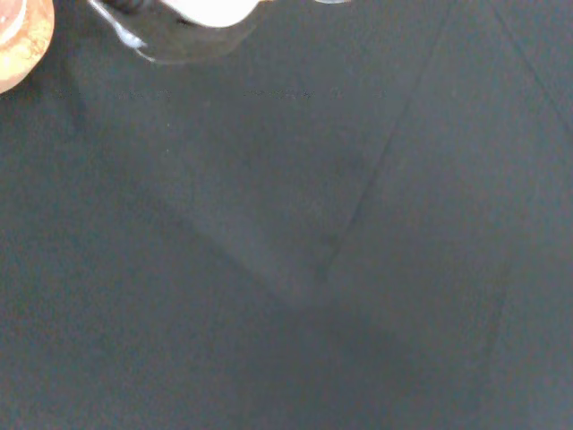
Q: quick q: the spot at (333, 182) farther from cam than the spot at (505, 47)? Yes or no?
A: no
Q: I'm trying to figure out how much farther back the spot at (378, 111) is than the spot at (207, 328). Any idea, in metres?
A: The depth of the spot at (378, 111) minus the depth of the spot at (207, 328) comes out to 0.124 meters.
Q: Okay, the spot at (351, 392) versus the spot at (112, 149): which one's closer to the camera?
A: Weighing the spot at (351, 392) against the spot at (112, 149) for camera distance, the nearer is the spot at (112, 149).
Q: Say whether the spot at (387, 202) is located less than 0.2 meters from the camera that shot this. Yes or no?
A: no
